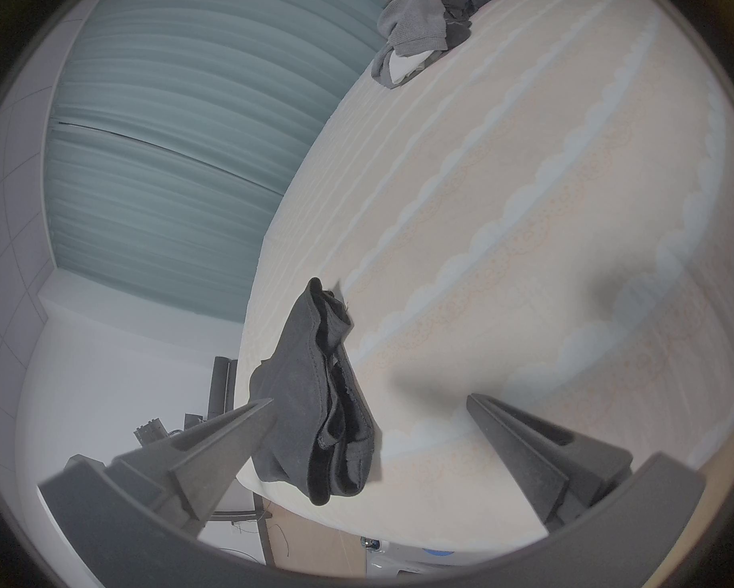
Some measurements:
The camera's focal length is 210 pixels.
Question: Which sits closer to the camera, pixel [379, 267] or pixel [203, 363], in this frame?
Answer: pixel [379, 267]

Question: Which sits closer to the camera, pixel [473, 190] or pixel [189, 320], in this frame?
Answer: pixel [473, 190]

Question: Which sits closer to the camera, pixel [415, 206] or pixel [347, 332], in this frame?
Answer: pixel [415, 206]

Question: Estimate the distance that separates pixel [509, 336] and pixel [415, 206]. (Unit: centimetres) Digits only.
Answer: 12.4

